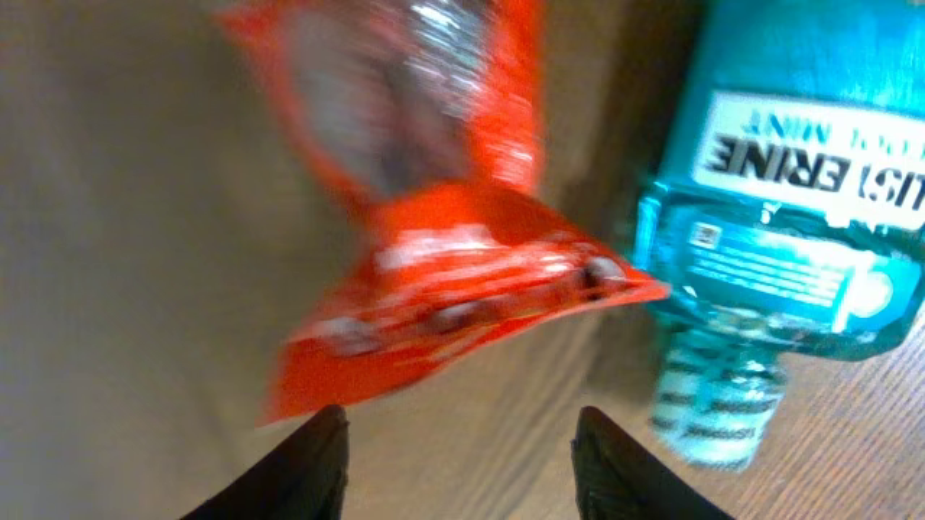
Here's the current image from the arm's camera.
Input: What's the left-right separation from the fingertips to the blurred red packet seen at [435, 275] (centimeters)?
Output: Laterally, the blurred red packet seen at [435, 275] lies away from the gripper tips by 0.6 cm left.
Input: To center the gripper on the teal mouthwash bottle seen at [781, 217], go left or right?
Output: Aligning the TCP with the teal mouthwash bottle seen at [781, 217] requires a shift to the right.
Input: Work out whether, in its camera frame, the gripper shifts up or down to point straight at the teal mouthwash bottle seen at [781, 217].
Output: Per the wrist feed, pointing the jaws at the teal mouthwash bottle seen at [781, 217] needs a move up.
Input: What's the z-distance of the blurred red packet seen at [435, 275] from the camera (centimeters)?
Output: The blurred red packet seen at [435, 275] lies at roughly 12.4 cm from the camera.
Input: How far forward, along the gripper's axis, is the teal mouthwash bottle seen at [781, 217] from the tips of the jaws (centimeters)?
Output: The forward distance from the fingertips along the gripper's axis to the teal mouthwash bottle seen at [781, 217] is 4.2 cm.
